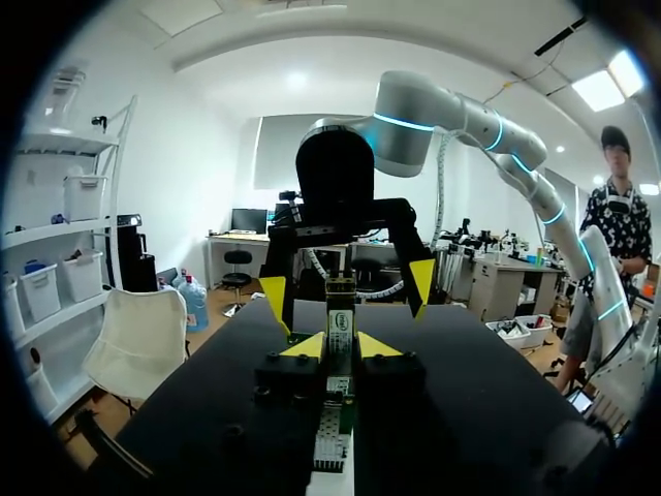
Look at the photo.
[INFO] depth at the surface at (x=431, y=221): 2.91 m
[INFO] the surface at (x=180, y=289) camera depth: 1.51 m
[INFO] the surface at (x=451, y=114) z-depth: 0.26 m
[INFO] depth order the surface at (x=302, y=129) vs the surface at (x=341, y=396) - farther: the surface at (x=302, y=129)
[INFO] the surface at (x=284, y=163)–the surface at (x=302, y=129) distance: 0.59 m
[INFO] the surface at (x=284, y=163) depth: 2.94 m
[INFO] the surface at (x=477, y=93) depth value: 1.54 m
